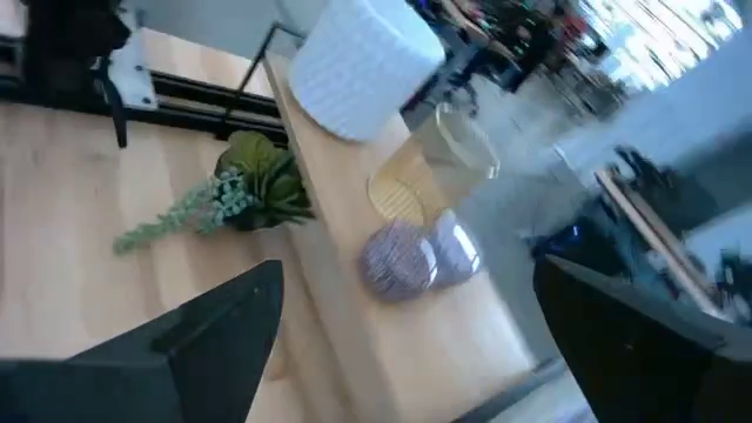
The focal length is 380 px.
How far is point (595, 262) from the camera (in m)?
2.683
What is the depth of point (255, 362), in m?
0.086
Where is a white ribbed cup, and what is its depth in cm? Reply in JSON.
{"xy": [358, 64], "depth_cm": 35.2}
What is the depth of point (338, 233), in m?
0.317
